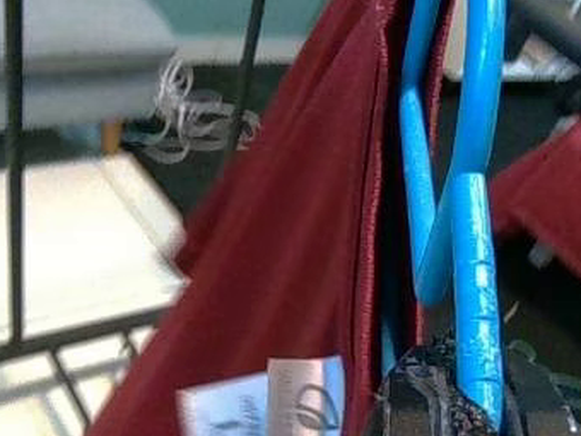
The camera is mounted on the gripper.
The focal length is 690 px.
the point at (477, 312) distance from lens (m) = 0.09
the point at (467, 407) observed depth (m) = 0.07
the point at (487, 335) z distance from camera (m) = 0.08
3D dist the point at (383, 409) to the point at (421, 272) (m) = 0.04
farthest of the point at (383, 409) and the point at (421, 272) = point at (421, 272)
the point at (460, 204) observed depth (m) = 0.10
